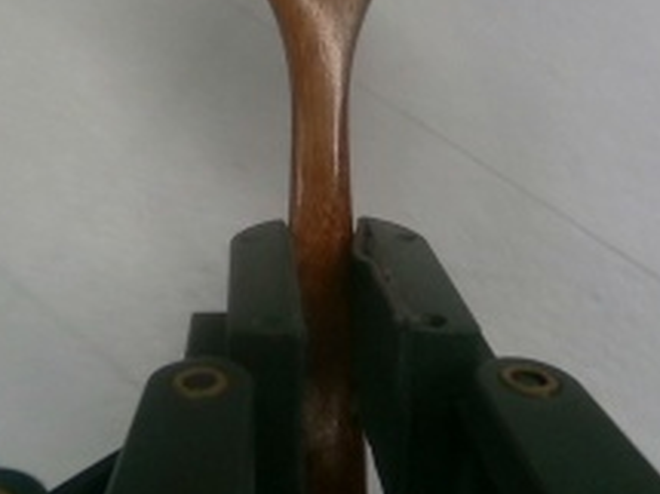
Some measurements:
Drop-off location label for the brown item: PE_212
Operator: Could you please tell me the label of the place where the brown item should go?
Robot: PE_212
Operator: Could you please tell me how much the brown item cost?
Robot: Can't tell from the photo.
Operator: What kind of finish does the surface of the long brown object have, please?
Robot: Smooth and shiny, like polished wood.
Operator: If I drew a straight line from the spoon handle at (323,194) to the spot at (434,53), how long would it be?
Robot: ~3.6 in
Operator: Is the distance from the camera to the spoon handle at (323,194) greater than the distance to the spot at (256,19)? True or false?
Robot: false
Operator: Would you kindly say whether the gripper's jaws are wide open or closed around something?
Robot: The jaws are closed around a brown handle.
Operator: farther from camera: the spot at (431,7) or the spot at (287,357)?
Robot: The farther one is the spot at (431,7).
